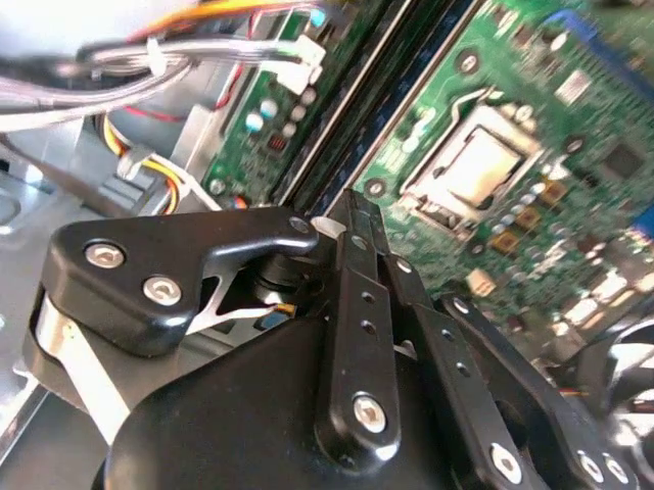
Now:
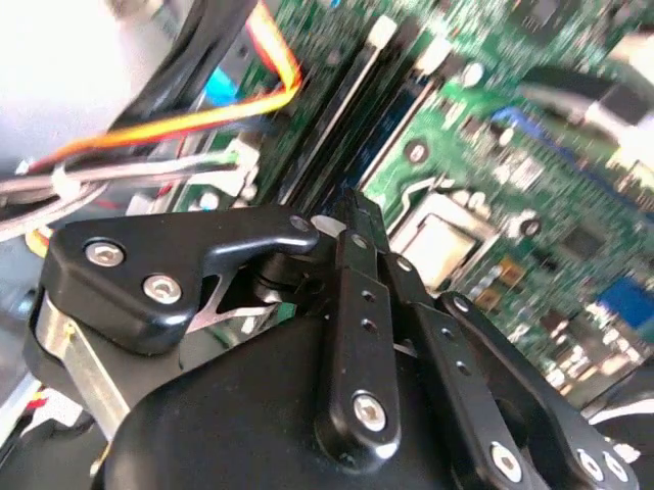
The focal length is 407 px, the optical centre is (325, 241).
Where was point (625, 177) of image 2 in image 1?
out of view
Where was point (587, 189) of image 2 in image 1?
[631, 104]
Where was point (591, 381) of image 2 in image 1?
[624, 303]
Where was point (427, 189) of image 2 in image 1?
[476, 100]
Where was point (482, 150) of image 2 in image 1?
[532, 61]
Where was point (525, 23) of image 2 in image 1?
out of view
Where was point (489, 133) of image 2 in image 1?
[540, 43]
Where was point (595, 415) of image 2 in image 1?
[632, 325]
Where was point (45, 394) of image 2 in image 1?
hidden
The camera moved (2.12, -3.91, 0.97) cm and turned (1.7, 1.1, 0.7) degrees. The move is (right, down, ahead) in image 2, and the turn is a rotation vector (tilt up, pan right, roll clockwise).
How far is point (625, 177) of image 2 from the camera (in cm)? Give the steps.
Match in image 1: out of view, so can't triangulate
Depth by eye ≈ 13.4 cm
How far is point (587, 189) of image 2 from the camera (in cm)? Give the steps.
Match in image 1: (631, 104)
Lens distortion: small
Corrected for the turn = (631, 104) rotated by (-1.7, -1.1, -0.7) degrees = (615, 116)
Parallax in y = 116 - 189 = -73 px
Pixels from centre = 116 - 241 = -125 px
Depth = (focal length * move down - pixels from centre * move ahead) / parallax = (407 * (-3.91) - (-125) * 0.97) / (-73) = (-1591.37 - (-121.25)) / (-73) = -1470.12 / (-73) = 20.1 cm
